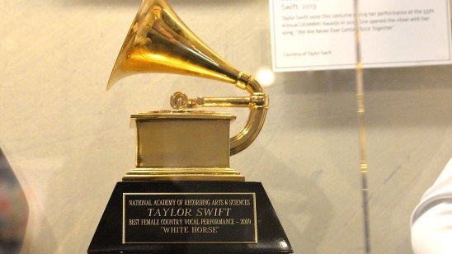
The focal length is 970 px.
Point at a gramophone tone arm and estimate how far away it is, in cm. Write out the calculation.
Pixel: (218, 101)
Edges: (170, 101), (266, 101)
Span in the image = 266 - 170 = 96 px
Actual span ≈ 9.1 cm
Distance from the camera = focal length × actual span / span in the image = 970 × 9.1 / 96 = 91.9 cm
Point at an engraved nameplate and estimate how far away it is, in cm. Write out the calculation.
Pixel: (190, 218)
Edges: (124, 218), (256, 218)
Span in the image = 256 - 124 = 132 px
Actual span ≈ 11.6 cm
Distance from the camera = focal length × actual span / span in the image = 970 × 11.6 / 132 = 85.2 cm
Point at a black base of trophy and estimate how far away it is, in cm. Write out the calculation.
Pixel: (190, 219)
Edges: (101, 219), (279, 221)
Span in the image = √((279 - 101)² + (221 - 219)²) = 178 px
Actual span ≈ 15.7 cm
Distance from the camera = focal length × actual span / span in the image = 970 × 15.7 / 178 = 85.6 cm
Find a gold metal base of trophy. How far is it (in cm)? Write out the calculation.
Pixel: (183, 174)
Edges: (123, 176), (244, 176)
Span in the image = 244 - 123 = 121 px
Actual span ≈ 10.9 cm
Distance from the camera = focal length × actual span / span in the image = 970 × 10.9 / 121 = 87.4 cm
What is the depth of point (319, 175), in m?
0.992
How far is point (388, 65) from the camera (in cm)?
97.3
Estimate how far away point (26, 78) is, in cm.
101.5
